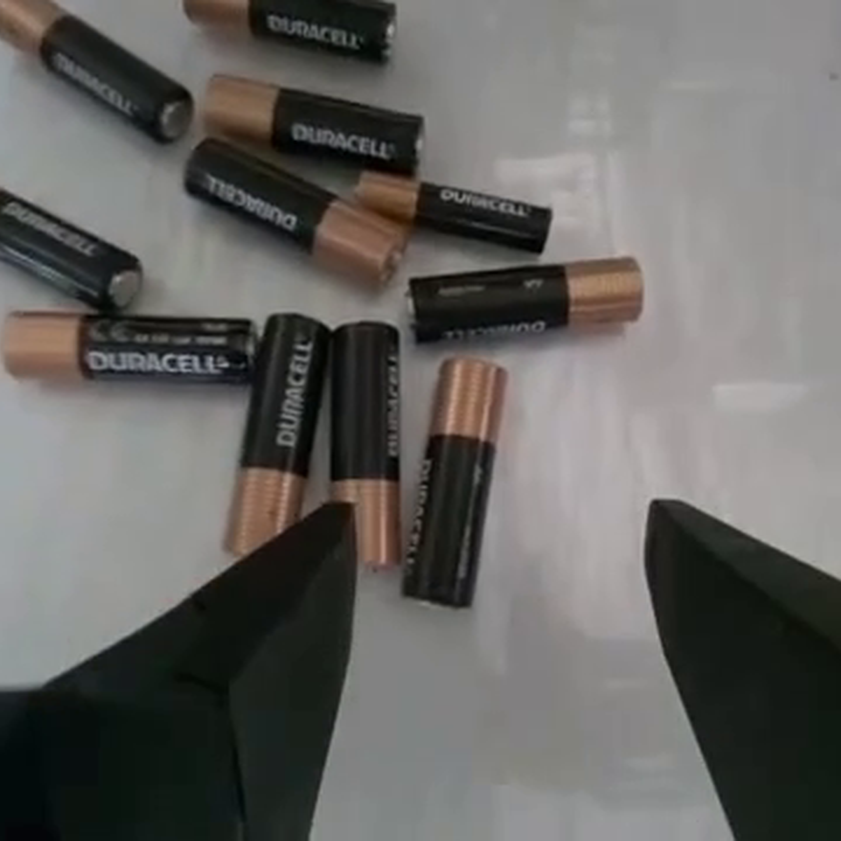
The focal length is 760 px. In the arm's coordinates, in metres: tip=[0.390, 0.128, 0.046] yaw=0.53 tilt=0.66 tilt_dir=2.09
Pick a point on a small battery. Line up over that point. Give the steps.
Small battery: pixel (307, 124)
Spot straight below the gripper: (485, 572)
Gap right in the image ≈ -0.037 m
Gap up in the image ≈ 0.095 m
Image right, in the arm's axes = (cos(yaw), sin(yaw)) = (cos(0.53), sin(0.53)) = (0.863, 0.506)
Image up, in the arm's axes = (-sin(yaw), cos(yaw)) = (-0.506, 0.863)
Move = gap right · image right + gap up · image up = -0.037 · (0.863, 0.506) + 0.095 · (-0.506, 0.863) = (-0.080, 0.063) m
Target = tip + move = (0.390, 0.128) + (-0.080, 0.063) = (0.310, 0.191) m
Distance to move = √((-0.080)² + 0.063²) = 0.102 m
Lined up before the move (within 0.02 m)? 0.102 ≥ 0.02, so no
